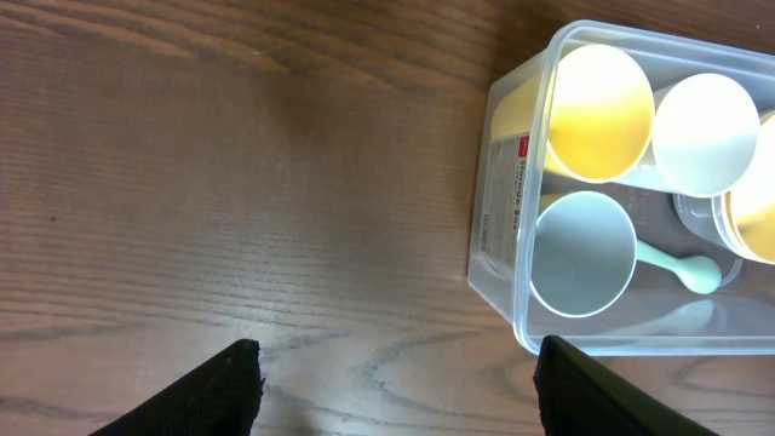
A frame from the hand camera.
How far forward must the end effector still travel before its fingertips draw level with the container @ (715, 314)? around 21.2 centimetres
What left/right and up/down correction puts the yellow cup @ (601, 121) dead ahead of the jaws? right: 13.3 centimetres, then up: 2.1 centimetres
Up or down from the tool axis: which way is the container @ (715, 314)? down
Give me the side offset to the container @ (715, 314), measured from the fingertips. right: 29.0 centimetres
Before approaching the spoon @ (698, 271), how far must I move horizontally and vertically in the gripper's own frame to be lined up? right: 27.6 centimetres, then down: 12.2 centimetres
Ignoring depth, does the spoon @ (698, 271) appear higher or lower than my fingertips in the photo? higher
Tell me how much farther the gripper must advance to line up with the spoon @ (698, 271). around 22.9 centimetres
